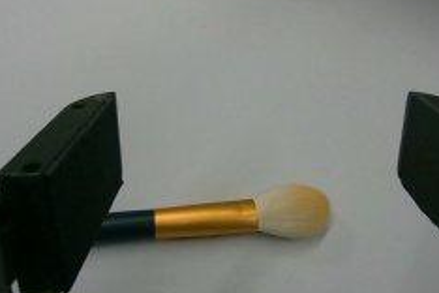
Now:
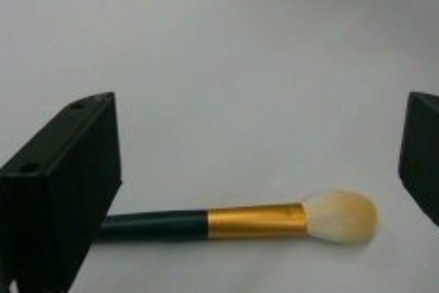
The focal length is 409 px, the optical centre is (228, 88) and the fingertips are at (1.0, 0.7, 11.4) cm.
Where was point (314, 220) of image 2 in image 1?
[265, 216]
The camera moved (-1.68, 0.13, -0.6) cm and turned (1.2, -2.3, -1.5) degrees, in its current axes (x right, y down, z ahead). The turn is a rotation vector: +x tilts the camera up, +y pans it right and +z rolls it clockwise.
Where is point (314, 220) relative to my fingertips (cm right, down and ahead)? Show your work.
In image 1: (265, 216)
Lens distortion: small
Without the rotation = (265, 216) rotated by (-1.2, 2.3, 1.5) degrees = (278, 227)
Disparity in x = 278 - 314 = -36 px
Pixels from centre = 278 - 228 = 50 px
Depth = (focal length * move right - pixels from centre * move ahead) / disparity = (409 * (-1.68) - 50 * (-0.6)) / (-36) = (-687.12 - (-30)) / (-36) = -657.12 / (-36) = 18.3 cm
Right of the camera = (x - centre x) * depth / focal length = (314 - 228) * 18.3 / 409 = 3.8 cm
Down from the camera = (y - centre y) * depth / focal length = (220 - 88) * 18.3 / 409 = 5.9 cm
Offset = (right, down, depth) - fingertips = (3.8, 5.9, 18.3) - (1.0, 0.7, 11.4) = (2.8, 5.2, 6.9) cm
Between the fingers? no
